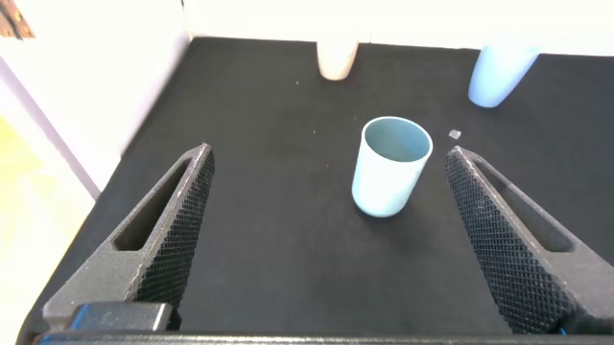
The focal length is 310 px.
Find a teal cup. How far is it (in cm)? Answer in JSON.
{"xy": [389, 165], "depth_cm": 29.4}
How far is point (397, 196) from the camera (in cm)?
32.9
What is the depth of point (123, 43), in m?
0.438
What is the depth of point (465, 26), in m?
0.643
